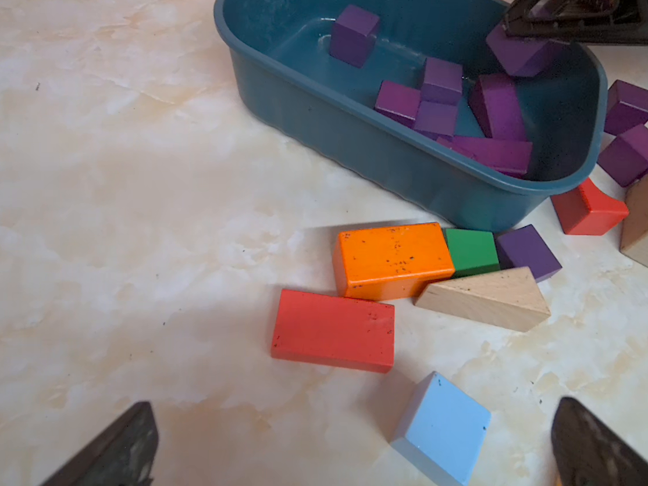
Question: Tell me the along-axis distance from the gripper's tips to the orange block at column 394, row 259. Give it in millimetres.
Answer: It's 105 millimetres.

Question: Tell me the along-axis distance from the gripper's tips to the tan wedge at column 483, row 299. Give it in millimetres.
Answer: It's 93 millimetres.

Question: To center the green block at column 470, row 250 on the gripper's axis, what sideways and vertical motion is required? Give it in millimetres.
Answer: In the gripper frame, pointing the fingers straight at the green block at column 470, row 250 calls for a shift of 70 millimetres to the right and 41 millimetres down.

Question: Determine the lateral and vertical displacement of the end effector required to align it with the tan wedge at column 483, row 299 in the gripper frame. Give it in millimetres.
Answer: The alignment correction needed for the tan wedge at column 483, row 299 in the end effector's frame is 68 millimetres to the right and 46 millimetres down.

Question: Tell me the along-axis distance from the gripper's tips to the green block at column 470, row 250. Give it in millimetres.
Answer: It's 127 millimetres.

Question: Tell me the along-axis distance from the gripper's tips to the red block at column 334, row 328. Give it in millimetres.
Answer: It's 82 millimetres.

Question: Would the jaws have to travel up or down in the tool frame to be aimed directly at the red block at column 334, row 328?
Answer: In the gripper's frame, the vertical direction toward the red block at column 334, row 328 is down.

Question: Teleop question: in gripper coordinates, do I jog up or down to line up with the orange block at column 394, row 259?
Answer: For pointing at the orange block at column 394, row 259, the required vertical shift in the gripper frame is down.

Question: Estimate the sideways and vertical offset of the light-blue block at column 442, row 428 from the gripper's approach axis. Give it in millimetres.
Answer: Move the gripper 39 millimetres to the right and 67 millimetres down.

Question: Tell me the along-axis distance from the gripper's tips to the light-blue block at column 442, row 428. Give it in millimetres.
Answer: It's 43 millimetres.

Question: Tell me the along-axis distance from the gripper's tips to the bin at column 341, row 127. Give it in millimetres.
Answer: It's 160 millimetres.

